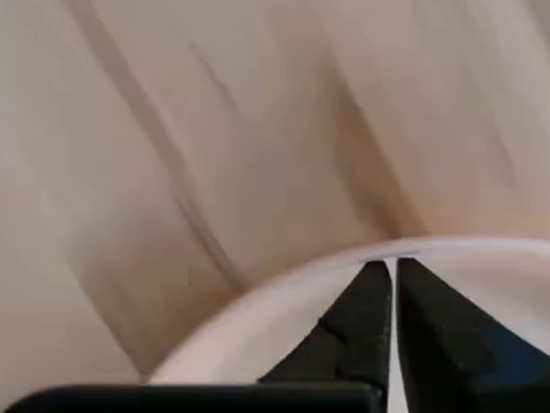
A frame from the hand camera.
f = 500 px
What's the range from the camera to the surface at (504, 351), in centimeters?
About 6.2 cm.
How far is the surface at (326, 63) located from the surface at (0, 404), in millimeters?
About 131 mm.
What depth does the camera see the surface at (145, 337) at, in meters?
About 0.138 m.
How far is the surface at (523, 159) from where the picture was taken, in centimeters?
About 10.8 cm.
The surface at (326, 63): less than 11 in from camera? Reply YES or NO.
YES.
